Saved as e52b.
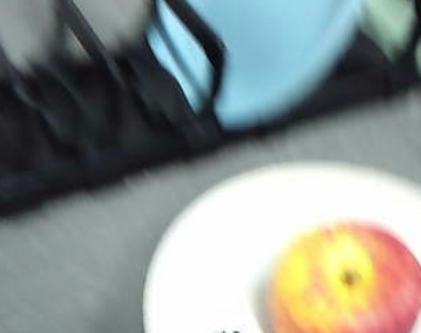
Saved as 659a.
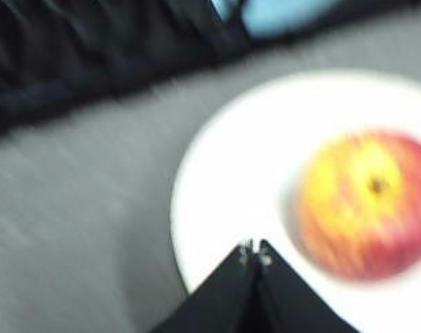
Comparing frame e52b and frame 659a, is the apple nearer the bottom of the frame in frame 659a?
no
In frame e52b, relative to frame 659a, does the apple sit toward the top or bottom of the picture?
bottom
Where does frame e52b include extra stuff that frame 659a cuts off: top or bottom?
top
